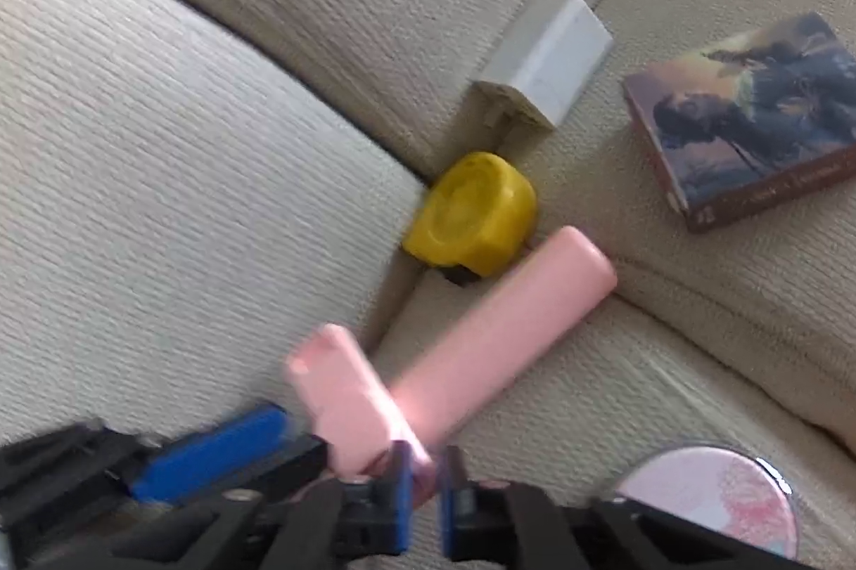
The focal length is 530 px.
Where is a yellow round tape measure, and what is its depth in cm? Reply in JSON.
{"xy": [476, 219], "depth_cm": 19.3}
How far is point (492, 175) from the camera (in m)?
0.19
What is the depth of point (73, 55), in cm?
11.3
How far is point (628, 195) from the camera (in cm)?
17.4
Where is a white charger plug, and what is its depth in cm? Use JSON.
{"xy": [550, 51], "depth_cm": 18.1}
